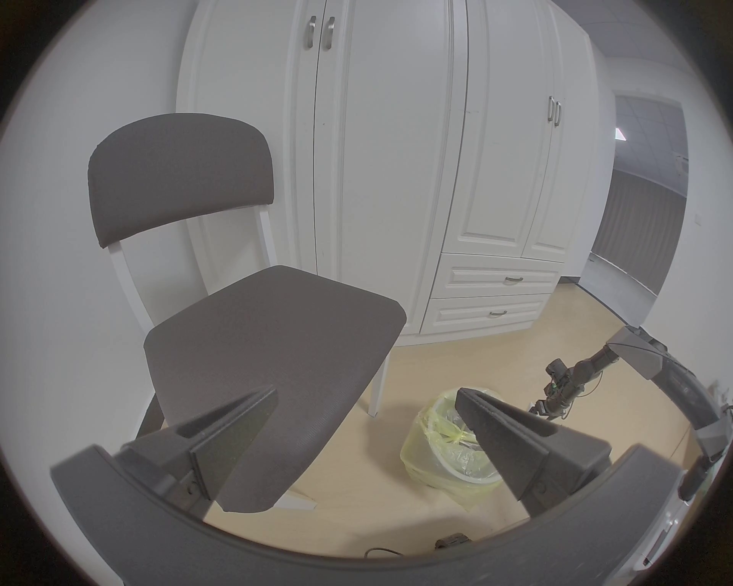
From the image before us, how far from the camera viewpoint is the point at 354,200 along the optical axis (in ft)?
1.649

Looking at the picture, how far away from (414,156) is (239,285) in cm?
54.3

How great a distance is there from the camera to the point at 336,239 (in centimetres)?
55.6

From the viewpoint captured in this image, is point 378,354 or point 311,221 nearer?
point 378,354

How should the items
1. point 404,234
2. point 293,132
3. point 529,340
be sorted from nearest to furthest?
1. point 293,132
2. point 404,234
3. point 529,340

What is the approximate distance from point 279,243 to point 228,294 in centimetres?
23.1

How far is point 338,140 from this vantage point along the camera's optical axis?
1.352 feet

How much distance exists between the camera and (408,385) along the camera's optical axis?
0.698 meters

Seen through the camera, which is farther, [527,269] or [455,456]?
[527,269]

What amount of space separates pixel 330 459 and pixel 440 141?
3.086 feet

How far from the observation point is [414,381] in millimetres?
713

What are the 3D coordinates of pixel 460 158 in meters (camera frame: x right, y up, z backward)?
(0.273, 0.392, -0.465)

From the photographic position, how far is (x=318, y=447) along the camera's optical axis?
16.6 centimetres

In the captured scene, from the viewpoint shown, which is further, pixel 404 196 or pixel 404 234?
pixel 404 234

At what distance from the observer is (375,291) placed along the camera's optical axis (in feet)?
2.211

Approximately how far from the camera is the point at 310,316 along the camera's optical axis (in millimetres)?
319

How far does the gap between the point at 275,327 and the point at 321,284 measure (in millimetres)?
154

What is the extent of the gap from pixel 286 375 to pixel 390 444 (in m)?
0.483

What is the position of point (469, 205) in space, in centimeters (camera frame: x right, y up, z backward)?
(32.5, 28.1, -54.6)

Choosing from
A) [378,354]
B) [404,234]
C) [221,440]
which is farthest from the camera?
[404,234]

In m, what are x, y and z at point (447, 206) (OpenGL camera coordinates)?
(0.246, 0.265, -0.544)

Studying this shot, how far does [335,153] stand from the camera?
0.430m

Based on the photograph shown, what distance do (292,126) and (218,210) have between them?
0.899 feet
